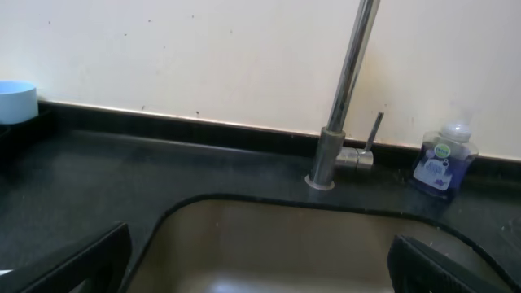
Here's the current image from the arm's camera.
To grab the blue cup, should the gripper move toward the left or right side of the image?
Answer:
left
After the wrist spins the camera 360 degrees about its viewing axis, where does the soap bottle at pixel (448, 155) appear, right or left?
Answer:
right
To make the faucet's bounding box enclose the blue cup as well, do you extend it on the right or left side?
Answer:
left
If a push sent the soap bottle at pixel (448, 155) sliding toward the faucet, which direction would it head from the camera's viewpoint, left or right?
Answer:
left
